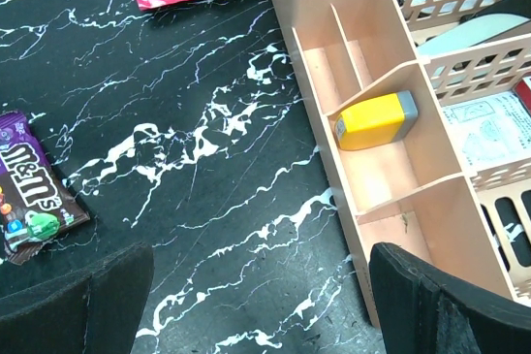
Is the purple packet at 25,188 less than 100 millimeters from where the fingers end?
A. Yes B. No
B
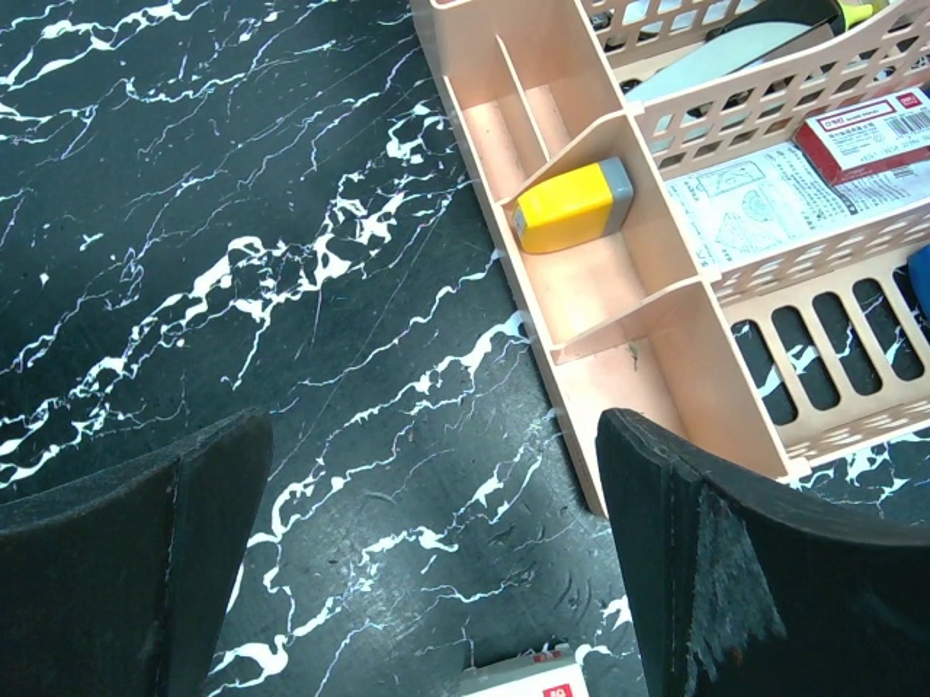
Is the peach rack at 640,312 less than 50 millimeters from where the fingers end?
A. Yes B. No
B
